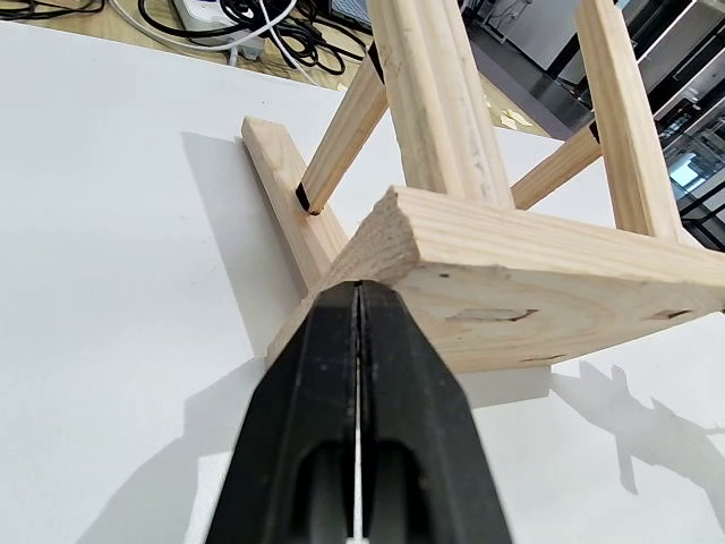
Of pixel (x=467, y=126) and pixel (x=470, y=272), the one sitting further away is pixel (x=467, y=126).
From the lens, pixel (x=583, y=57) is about 20 centimetres away.
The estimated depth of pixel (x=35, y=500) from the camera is 13 centimetres.
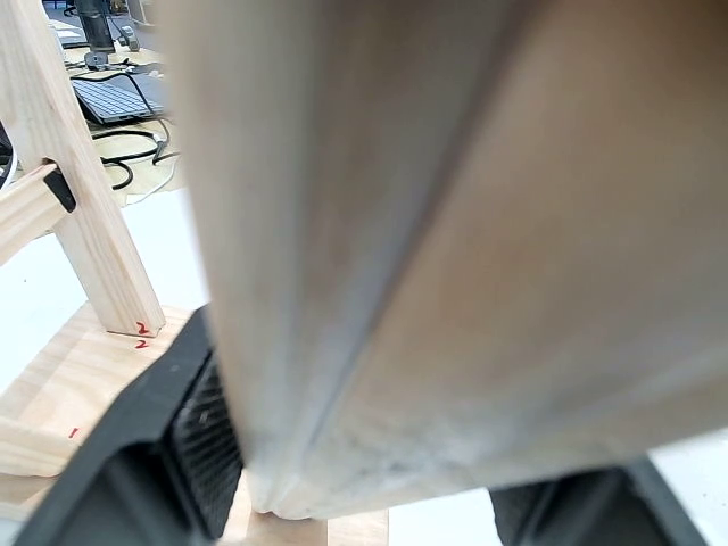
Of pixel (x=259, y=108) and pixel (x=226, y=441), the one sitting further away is pixel (x=226, y=441).
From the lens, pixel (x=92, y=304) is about 24 centimetres away.
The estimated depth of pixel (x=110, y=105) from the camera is 64 centimetres.
